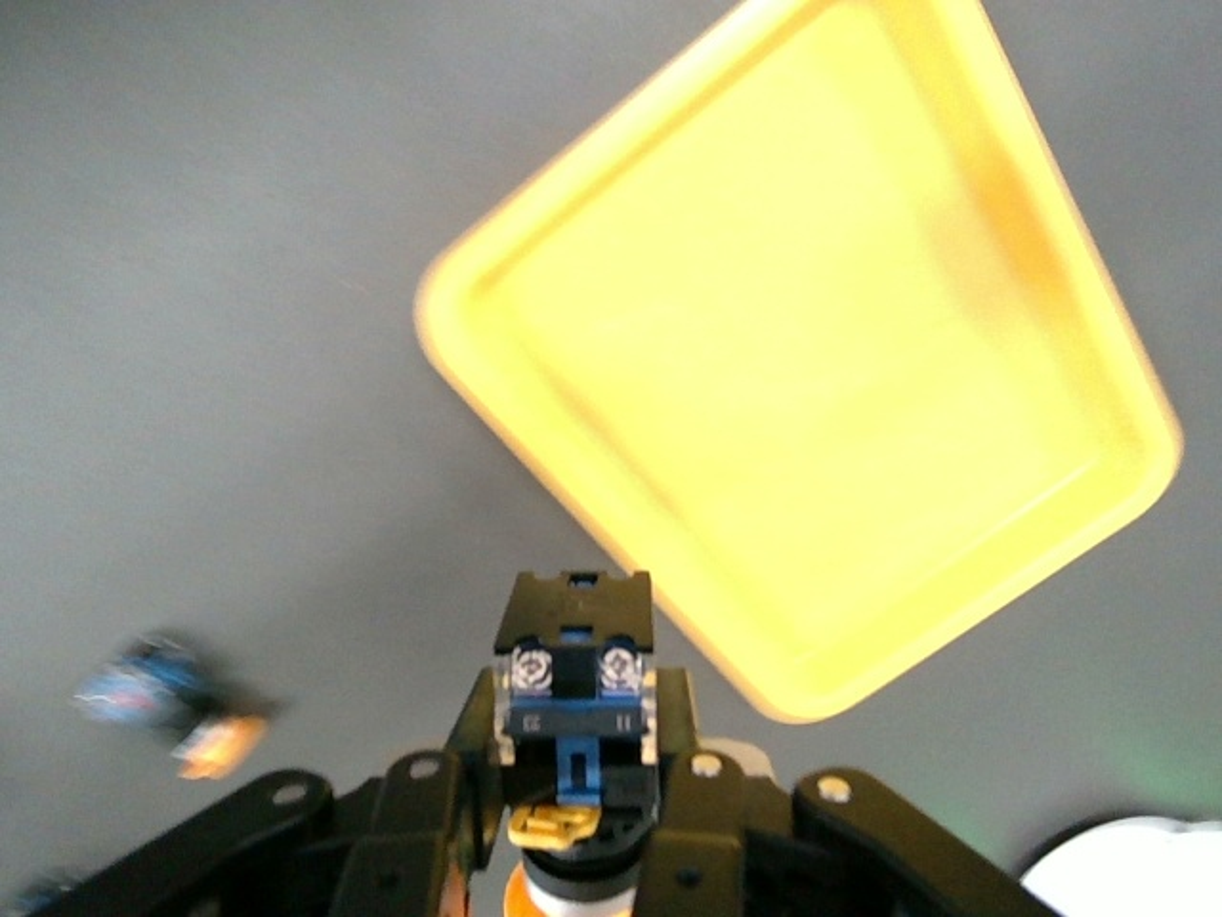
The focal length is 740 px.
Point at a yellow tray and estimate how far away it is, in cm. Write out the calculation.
Pixel: (799, 329)
Endpoints: (601, 542), (1053, 165)
Apparent size = √((1053 − 601)² + (542 − 165)²) = 589 px
Actual size ≈ 27.3 cm
Depth = focal length × actual size / apparent size = 740 × 27.3 / 589 = 34.3 cm
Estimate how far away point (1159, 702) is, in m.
0.50
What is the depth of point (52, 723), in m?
0.42
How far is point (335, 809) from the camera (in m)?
0.11
